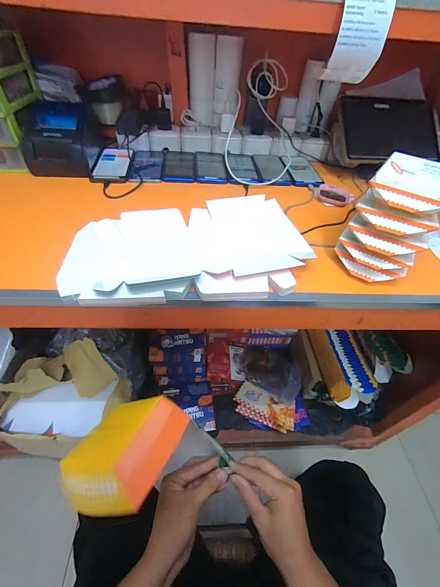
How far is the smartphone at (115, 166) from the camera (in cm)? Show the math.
Opposite edges: (91, 180), (132, 150)
Actual size across the line of sight ≈ 12.2 cm
Size in the image = √((132 - 91)² + (180 - 150)²) = 51 px
Focal length ≈ 260 px
Depth = focal length × actual size / size in the image = 260 × 12.2 / 51 = 62.2 cm
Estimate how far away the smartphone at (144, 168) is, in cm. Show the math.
Opposite edges: (130, 166), (163, 166)
Actual size across the line of sight ≈ 7.8 cm
Size in the image = 163 - 130 = 33 px
Depth = focal length × actual size / size in the image = 260 × 7.8 / 33 = 61.5 cm
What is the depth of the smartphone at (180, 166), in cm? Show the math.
Opposite edges: (163, 166), (195, 166)
Actual size across the line of sight ≈ 7.9 cm
Size in the image = 195 - 163 = 32 px
Depth = focal length × actual size / size in the image = 260 × 7.9 / 32 = 64.2 cm
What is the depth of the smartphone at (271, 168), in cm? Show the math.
Opposite edges: (252, 155), (291, 184)
Actual size across the line of sight ≈ 12.1 cm
Size in the image = √((291 - 252)² + (184 - 155)²) = 49 px
Depth = focal length × actual size / size in the image = 260 × 12.1 / 49 = 64.2 cm
